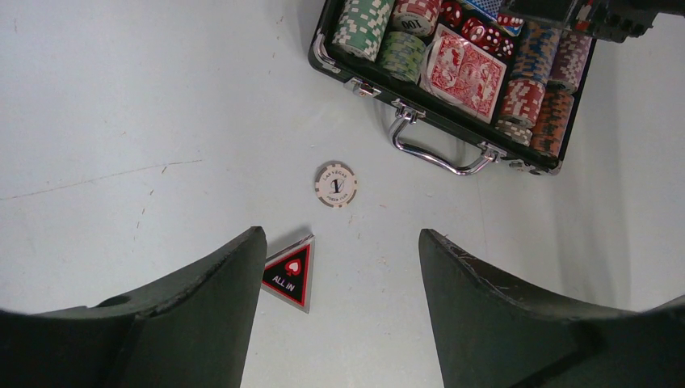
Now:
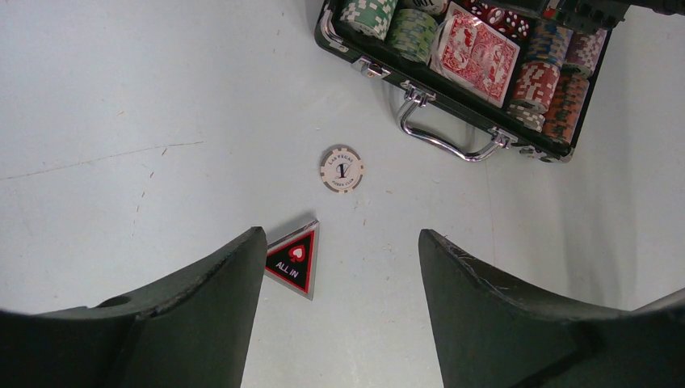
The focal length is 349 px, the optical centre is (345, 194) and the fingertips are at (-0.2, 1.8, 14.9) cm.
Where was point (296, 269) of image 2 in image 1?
[293, 283]
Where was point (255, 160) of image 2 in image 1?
[252, 177]
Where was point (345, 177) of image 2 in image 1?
[339, 192]
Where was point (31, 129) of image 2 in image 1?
[35, 150]
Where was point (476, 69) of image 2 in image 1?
[464, 87]
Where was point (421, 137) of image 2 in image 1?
[413, 152]
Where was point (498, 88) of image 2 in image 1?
[486, 104]
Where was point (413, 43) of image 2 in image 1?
[403, 63]
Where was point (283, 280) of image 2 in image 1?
[280, 293]
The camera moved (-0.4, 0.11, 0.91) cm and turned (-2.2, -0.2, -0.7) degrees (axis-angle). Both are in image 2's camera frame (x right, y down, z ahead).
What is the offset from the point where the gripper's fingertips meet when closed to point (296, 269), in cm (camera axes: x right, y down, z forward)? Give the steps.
Same point in image 1: (293, 283)
Lens distortion: small
Without the rotation = (293, 283) rotated by (2.2, 0.2, 0.7) degrees = (294, 268)
Disparity in x = 294 - 296 = -2 px, too small to triangulate
Depth ≈ 29.8 cm
Right of the camera = (x - centre x) * depth / focal length = (296 - 345) * 29.8 / 349 = -4.2 cm
Down from the camera = (y - centre y) * depth / focal length = (269 - 194) * 29.8 / 349 = 6.4 cm
Offset = (right, down, depth) - fingertips = (-4.2, 6.4, 29.8) - (-0.2, 1.8, 14.9) = (-4.0, 4.6, 14.9) cm
Is that point where the fingertips would close? no
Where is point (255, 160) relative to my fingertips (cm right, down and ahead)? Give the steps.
Same point in image 1: (252, 177)
Lens distortion: small
Without the rotation = (252, 177) rotated by (2.2, 0.2, 0.7) degrees = (253, 162)
Disparity in x = 253 - 255 = -2 px, too small to triangulate
Depth ≈ 28.3 cm
Right of the camera = (x - centre x) * depth / focal length = (255 - 345) * 28.3 / 349 = -7.3 cm
Down from the camera = (y - centre y) * depth / focal length = (160 - 194) * 28.3 / 349 = -2.8 cm
Offset = (right, down, depth) - fingertips = (-7.3, -2.8, 28.3) - (-0.2, 1.8, 14.9) = (-7.1, -4.6, 13.4) cm
Is that point where the fingertips would close? no
